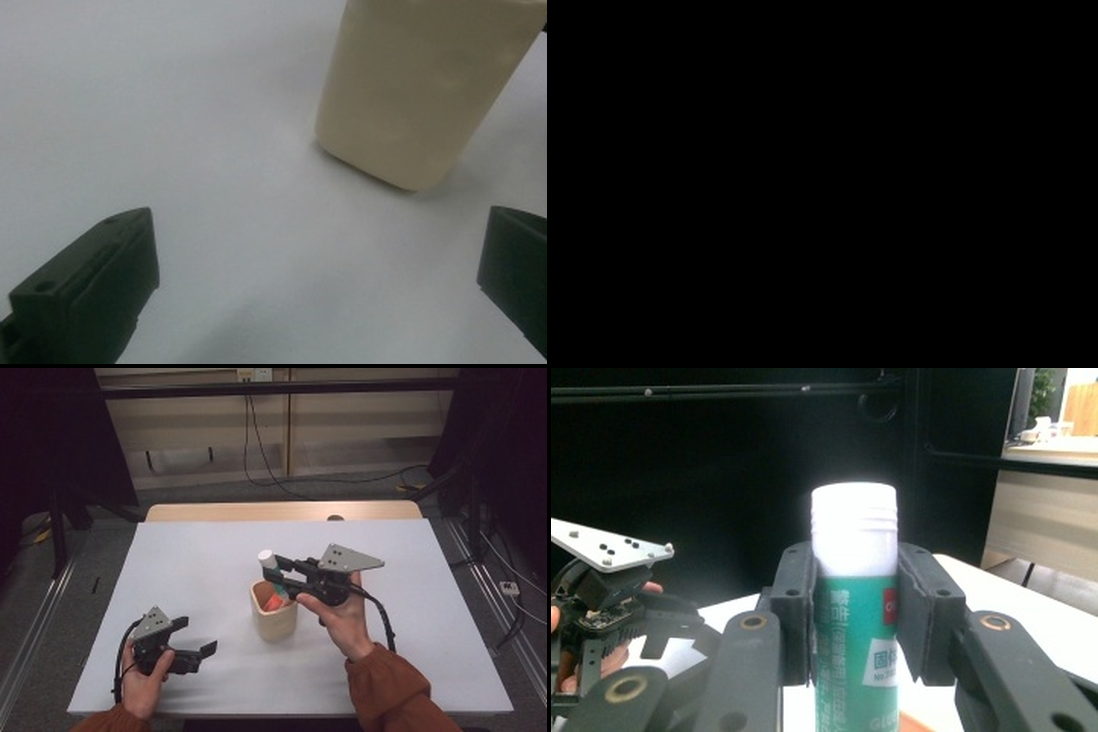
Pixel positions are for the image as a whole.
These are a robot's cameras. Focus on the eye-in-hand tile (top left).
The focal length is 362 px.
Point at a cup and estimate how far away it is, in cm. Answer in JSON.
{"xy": [421, 82], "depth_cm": 16.2}
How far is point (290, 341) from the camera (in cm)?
14.0
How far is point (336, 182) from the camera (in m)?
0.209
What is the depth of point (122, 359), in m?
0.126
